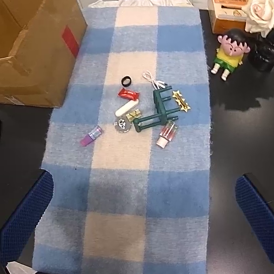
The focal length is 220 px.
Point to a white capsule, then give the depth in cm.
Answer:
[127,108], 50.9 cm

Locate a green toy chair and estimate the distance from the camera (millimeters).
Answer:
[160,108], 443 millimeters

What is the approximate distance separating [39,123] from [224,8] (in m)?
0.60

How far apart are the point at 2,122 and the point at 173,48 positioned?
1.731 feet

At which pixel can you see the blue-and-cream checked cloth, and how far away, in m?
(135,188), 0.463 m

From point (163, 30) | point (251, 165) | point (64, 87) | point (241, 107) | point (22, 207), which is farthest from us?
point (163, 30)

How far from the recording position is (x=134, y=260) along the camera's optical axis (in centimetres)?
42.0

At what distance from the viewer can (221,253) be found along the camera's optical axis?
1.322ft

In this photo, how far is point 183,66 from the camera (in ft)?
1.75

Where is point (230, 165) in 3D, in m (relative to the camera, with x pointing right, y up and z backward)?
(0.205, -0.066, -0.455)

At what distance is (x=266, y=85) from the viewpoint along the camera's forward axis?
49.6 centimetres

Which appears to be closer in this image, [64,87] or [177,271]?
[177,271]

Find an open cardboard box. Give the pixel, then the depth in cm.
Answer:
(17,55), 33.4 cm

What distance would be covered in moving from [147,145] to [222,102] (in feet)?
0.68

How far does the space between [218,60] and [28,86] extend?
0.46 metres

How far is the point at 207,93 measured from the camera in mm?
504

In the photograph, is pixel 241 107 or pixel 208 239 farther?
pixel 241 107

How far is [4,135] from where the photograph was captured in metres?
0.54

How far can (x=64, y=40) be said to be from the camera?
48.5 cm

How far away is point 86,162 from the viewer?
1.610 feet

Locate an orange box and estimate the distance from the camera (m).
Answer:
[228,9], 0.503 m

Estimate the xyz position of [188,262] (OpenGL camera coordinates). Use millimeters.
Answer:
(106, -271, -406)

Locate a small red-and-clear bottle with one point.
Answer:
(166, 133)
